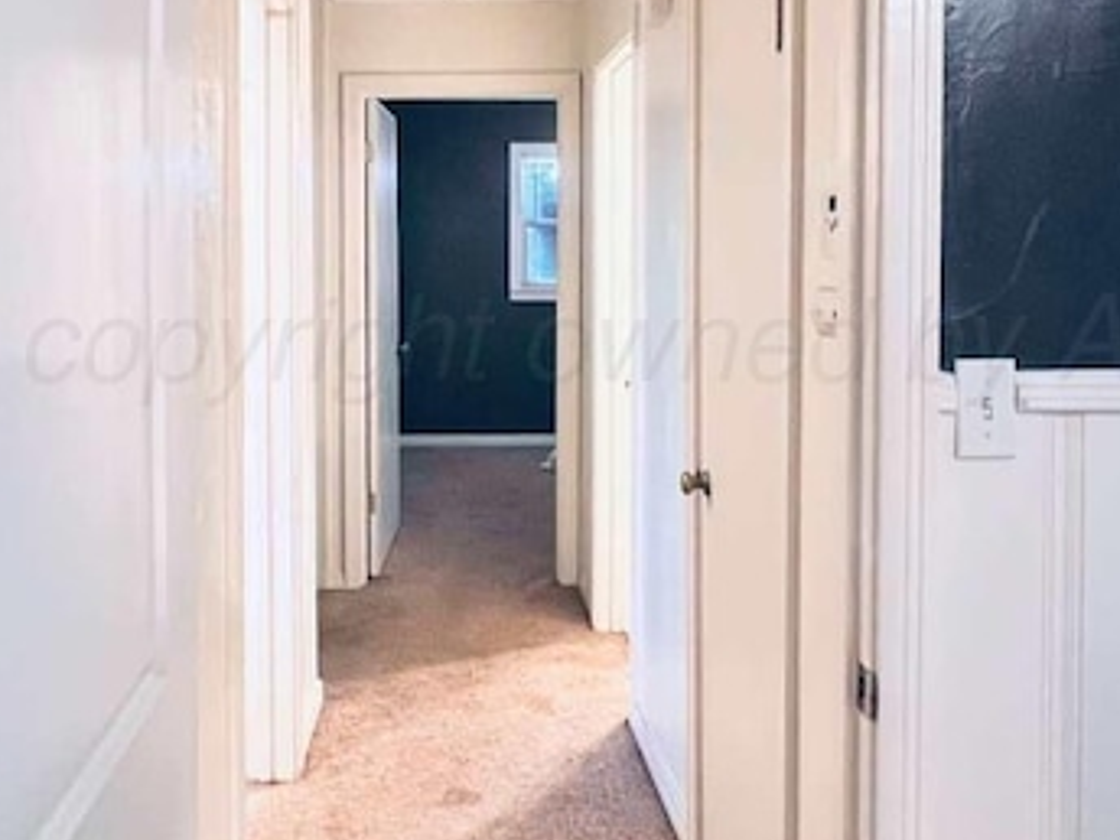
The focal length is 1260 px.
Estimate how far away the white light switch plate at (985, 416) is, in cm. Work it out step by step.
Edges: (985, 359), (984, 460)
Actual size ≈ 11.5 cm
Apparent size = √((985 - 984)² + (460 - 359)²) = 101 px
Depth = focal length · actual size / apparent size = 1260 · 11.5 / 101 = 143.5 cm
